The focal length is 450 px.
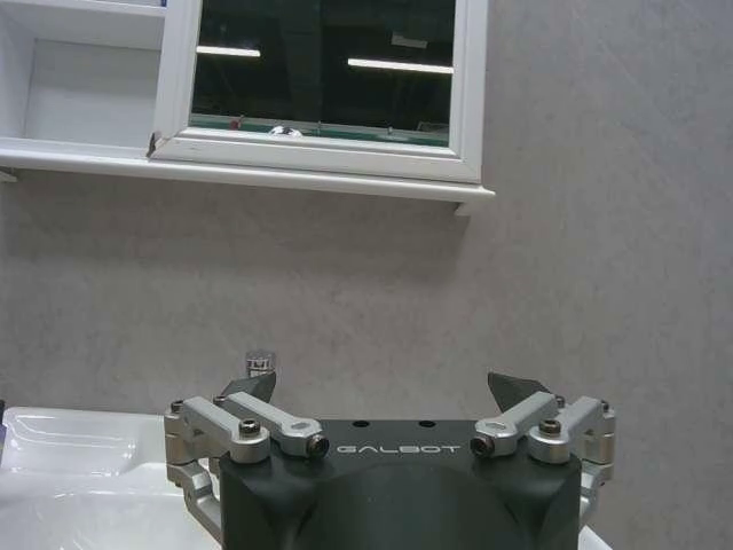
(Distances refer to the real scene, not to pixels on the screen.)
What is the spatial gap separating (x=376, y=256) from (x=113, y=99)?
51.9 centimetres

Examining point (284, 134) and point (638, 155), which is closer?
point (284, 134)

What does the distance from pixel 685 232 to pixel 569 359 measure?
305 mm

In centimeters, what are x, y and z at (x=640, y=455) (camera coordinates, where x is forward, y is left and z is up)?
(74.0, -46.9, -29.7)

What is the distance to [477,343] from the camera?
2.443ft

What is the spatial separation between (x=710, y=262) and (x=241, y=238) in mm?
808

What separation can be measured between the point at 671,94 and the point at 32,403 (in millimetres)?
1209

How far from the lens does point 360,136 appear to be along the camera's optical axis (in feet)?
2.230

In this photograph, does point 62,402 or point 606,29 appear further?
point 606,29

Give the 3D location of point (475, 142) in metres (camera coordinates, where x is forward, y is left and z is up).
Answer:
(0.651, -0.167, 0.199)

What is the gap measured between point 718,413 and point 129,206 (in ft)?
3.447

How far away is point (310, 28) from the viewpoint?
68.9 cm

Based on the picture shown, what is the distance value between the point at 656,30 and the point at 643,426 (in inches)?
27.66

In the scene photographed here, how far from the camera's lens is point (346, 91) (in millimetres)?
683

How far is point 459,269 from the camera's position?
0.751m

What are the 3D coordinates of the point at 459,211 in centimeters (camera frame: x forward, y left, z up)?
(73.3, -16.1, 11.1)

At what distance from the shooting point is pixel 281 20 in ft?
2.254

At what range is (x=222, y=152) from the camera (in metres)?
0.635

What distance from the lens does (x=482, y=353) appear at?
74.4 centimetres

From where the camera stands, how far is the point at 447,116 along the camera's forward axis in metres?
0.673
